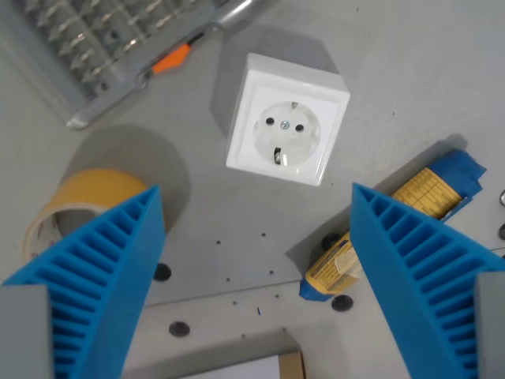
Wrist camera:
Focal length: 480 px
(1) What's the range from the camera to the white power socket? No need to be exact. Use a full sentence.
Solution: From the lens, the white power socket is about 29 cm away.
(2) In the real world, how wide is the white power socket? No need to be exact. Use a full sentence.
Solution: To fit around the white power socket, the fingers should spread 6 cm.
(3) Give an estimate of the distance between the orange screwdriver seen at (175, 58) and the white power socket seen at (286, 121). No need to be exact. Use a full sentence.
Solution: The actual distance between the orange screwdriver seen at (175, 58) and the white power socket seen at (286, 121) is close to 8 cm.
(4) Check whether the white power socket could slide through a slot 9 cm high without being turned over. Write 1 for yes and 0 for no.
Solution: 1
